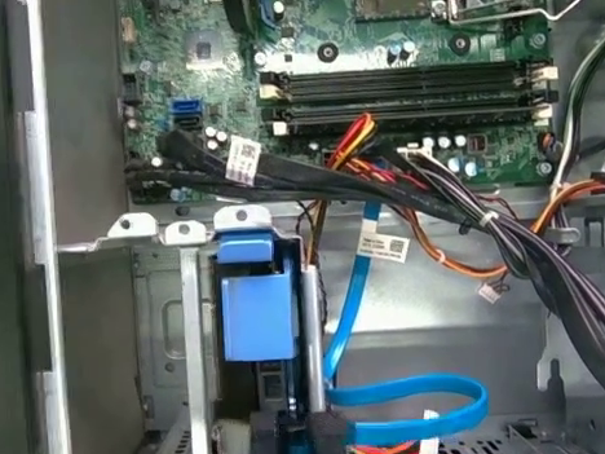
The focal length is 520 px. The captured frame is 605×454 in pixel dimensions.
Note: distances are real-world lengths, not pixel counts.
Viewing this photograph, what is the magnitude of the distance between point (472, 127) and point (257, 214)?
7.36 inches

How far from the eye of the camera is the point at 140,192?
0.288 m

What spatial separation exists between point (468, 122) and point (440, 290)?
3.93 inches

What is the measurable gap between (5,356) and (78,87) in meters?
0.123

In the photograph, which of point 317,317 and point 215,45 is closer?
point 317,317

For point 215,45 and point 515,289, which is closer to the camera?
point 215,45

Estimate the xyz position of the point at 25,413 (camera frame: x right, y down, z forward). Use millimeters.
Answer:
(-79, 53, 138)

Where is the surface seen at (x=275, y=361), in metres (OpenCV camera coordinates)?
(-0.008, 0.042, 0.161)

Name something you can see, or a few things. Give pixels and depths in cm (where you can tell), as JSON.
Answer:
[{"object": "blue plastic latch", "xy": [247, 304], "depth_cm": 15.6}, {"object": "motherboard", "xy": [367, 51], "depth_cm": 29.9}, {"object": "blue flat cable", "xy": [407, 386]}]

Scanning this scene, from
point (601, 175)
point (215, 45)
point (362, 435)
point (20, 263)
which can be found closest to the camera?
point (20, 263)

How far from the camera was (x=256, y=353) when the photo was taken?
0.156 m

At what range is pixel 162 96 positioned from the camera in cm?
29.3

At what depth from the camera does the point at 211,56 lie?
29.4 centimetres

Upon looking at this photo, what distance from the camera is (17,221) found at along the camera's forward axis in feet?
0.457

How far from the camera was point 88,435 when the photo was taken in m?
0.204

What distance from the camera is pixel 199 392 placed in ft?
0.519

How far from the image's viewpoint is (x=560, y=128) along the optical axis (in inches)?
12.05

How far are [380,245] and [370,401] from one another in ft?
0.304
